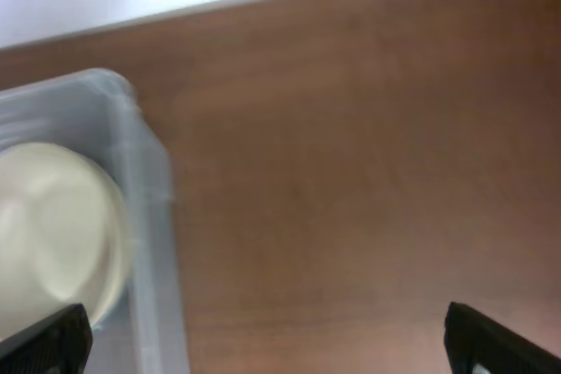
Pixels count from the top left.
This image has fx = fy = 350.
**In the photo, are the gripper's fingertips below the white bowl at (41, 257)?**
yes

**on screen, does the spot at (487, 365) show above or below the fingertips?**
below

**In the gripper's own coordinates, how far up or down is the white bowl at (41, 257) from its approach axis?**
159 millimetres down

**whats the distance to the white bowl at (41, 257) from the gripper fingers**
394 millimetres

